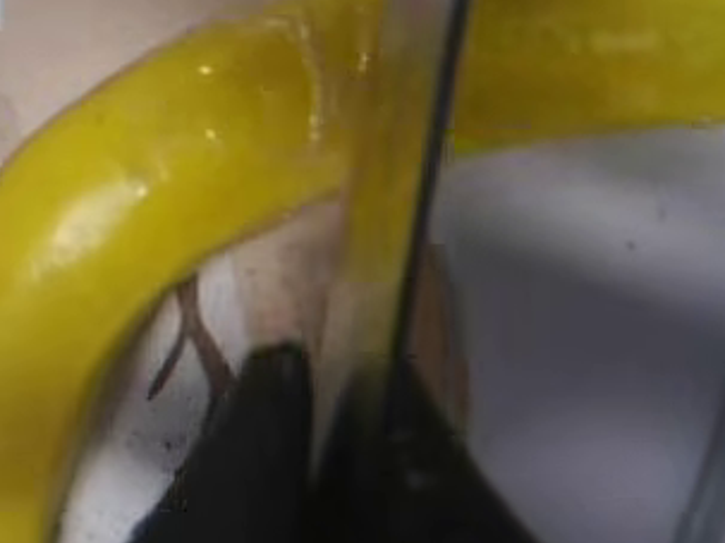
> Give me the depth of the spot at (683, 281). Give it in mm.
208 millimetres
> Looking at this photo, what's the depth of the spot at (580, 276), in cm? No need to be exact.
21 centimetres
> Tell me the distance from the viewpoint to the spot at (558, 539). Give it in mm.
213 millimetres
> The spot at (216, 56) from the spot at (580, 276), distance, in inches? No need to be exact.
3 inches
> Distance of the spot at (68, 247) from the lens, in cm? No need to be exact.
17 centimetres
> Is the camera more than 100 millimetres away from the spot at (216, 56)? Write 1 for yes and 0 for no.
1
